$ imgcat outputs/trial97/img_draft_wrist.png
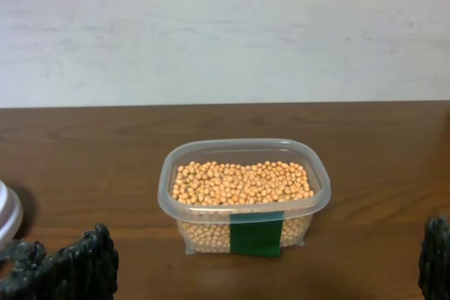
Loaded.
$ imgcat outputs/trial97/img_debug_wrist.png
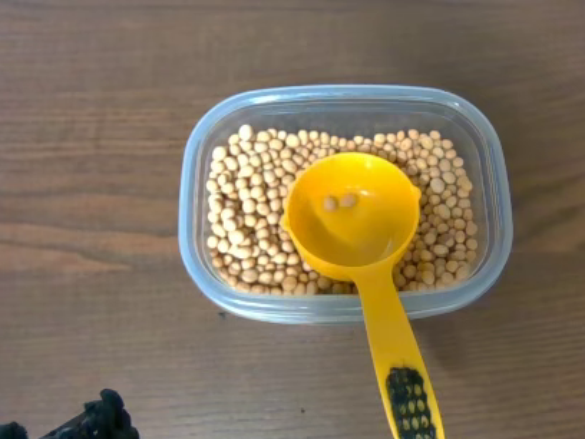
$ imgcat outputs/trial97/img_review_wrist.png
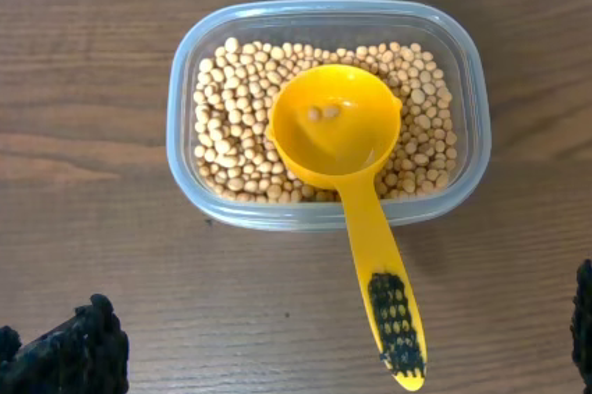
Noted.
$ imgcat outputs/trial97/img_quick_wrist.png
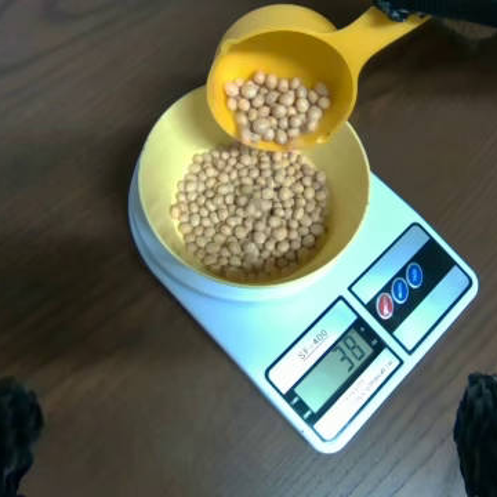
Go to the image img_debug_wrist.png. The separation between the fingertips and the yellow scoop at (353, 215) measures 6.7 in.
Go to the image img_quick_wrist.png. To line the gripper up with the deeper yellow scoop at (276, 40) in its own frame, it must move 2.7 in up.
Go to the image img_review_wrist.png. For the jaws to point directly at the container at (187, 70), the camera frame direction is up.
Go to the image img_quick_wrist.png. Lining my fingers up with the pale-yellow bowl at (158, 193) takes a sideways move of 2.0 in left.
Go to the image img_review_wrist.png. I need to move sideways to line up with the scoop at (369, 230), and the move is 0.7 in right.
